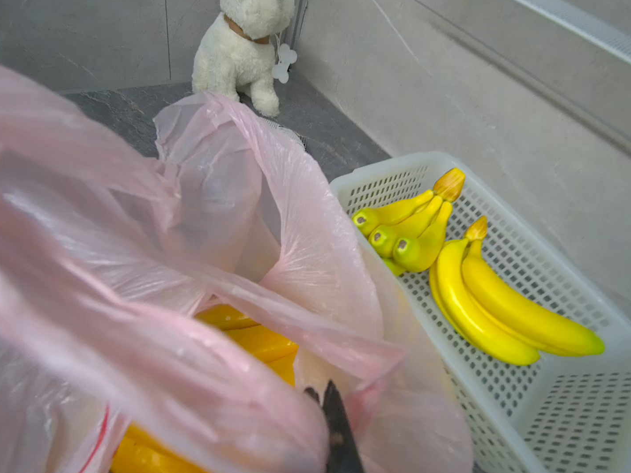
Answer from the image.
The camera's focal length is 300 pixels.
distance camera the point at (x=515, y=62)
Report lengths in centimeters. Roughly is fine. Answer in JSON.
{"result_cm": 44}
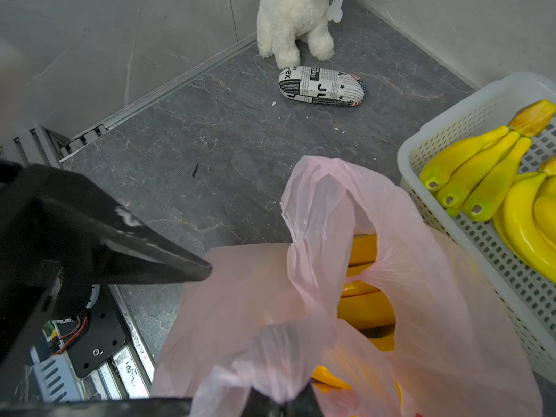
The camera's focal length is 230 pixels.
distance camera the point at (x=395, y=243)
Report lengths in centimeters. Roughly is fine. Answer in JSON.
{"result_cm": 17}
